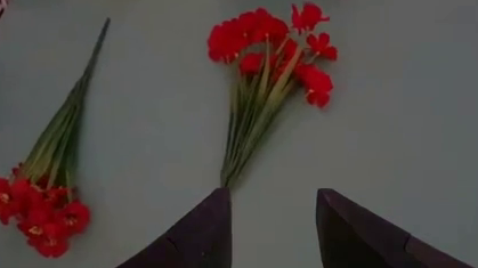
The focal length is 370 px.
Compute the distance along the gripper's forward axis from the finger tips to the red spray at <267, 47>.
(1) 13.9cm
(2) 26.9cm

2

